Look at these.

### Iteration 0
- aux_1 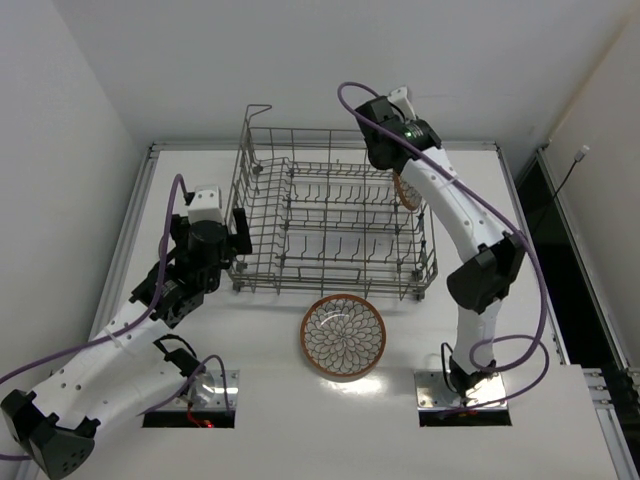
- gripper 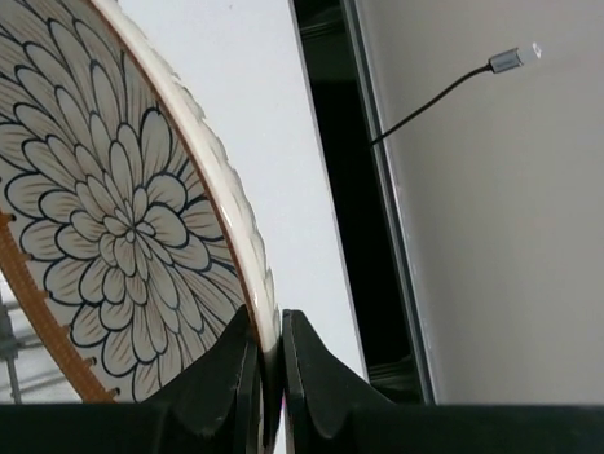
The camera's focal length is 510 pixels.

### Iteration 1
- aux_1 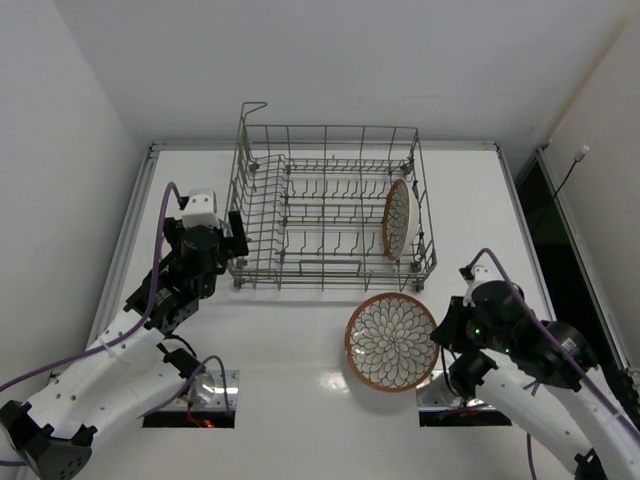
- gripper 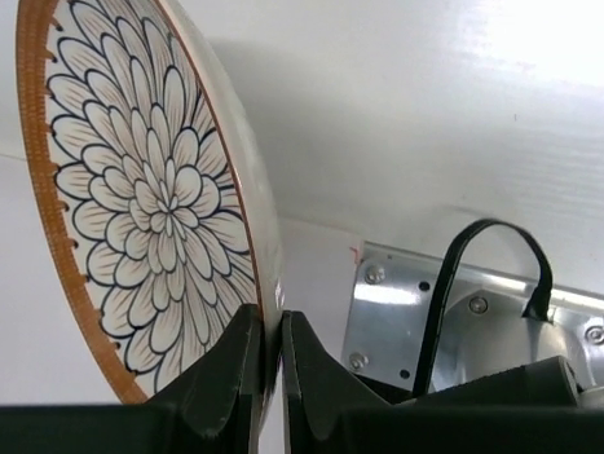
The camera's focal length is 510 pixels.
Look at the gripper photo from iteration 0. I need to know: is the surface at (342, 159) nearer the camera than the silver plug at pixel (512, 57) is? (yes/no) no
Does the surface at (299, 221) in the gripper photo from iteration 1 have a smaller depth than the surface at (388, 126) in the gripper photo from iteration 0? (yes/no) yes
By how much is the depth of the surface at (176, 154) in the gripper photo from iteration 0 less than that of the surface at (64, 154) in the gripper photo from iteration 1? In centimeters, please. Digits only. 9.0
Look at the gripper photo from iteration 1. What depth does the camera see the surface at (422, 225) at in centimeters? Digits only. 29.8
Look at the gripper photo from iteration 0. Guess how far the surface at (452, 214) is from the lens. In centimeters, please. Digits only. 71.9
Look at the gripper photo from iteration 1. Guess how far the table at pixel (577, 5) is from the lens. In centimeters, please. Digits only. 24.7
